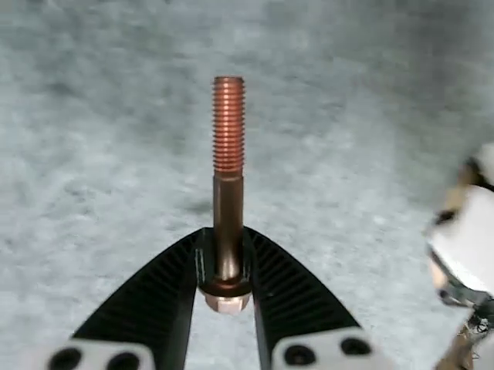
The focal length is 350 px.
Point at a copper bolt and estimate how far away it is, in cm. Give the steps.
Position in the image: (228, 86)
Edge pixels: (228, 76), (228, 280)
Size in the image = 280 - 76 = 204 px
Physical size: about 6.8 cm
Depth = focal length * physical size / size in the image = 350 * 6.8 / 204 = 11.7 cm
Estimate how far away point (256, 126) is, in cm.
16.3
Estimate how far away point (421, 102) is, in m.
0.171
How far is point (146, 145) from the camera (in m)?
0.157
